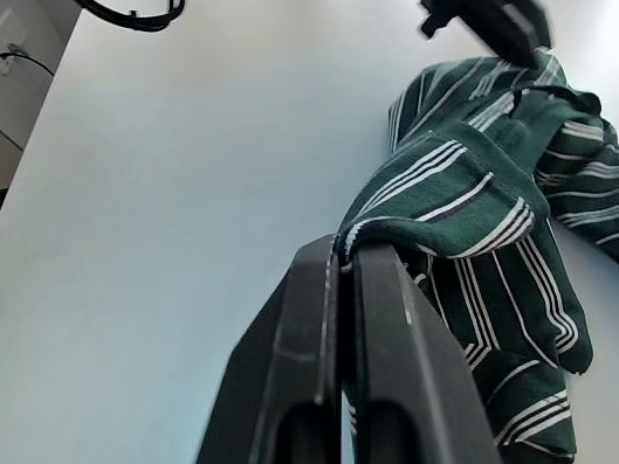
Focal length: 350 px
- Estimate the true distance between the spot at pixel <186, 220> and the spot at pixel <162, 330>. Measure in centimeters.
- 8.1 cm
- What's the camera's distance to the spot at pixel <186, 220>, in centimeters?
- 25.9 cm
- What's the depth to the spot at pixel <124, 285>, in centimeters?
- 23.2 cm
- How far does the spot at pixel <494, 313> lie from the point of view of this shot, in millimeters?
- 183 mm
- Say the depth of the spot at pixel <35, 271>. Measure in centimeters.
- 24.5 cm
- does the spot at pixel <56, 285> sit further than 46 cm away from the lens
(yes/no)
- no
